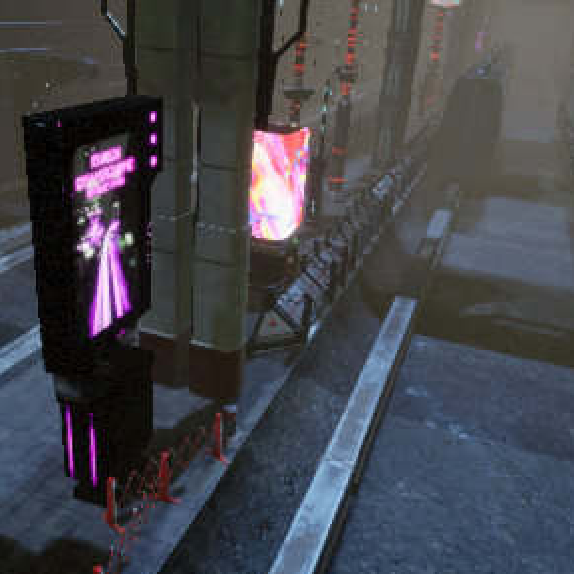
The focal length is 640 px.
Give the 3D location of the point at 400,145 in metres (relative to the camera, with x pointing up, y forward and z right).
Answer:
(7.22, 32.22, 5.76)

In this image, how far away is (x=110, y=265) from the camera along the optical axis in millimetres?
8819

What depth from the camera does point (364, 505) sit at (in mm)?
12054

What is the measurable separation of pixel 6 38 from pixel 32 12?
199 cm

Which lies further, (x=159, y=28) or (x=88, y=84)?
(x=88, y=84)

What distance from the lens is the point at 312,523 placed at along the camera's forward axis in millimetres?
10567

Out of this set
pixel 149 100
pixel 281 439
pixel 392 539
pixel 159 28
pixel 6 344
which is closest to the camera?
pixel 149 100

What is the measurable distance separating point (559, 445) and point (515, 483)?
1938mm

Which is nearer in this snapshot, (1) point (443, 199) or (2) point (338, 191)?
(2) point (338, 191)

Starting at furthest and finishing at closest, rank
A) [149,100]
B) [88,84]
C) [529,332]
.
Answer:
1. [88,84]
2. [529,332]
3. [149,100]

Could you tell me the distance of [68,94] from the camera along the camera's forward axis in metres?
27.2

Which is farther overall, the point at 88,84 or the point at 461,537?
the point at 88,84

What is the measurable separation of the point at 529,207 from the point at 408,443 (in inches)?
844

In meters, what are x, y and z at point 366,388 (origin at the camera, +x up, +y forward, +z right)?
(-2.26, 14.34, 1.78)

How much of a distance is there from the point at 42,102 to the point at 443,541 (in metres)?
20.9

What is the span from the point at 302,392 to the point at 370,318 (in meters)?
5.04

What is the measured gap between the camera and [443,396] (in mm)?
15629

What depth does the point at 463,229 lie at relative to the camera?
27.6 metres

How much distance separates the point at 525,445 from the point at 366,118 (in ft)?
98.5

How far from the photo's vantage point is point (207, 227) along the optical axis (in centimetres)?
1137

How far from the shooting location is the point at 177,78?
34.6 feet

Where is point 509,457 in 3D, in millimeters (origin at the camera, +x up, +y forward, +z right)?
(-3626, 13683, 4743)

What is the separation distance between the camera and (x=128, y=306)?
9.54m
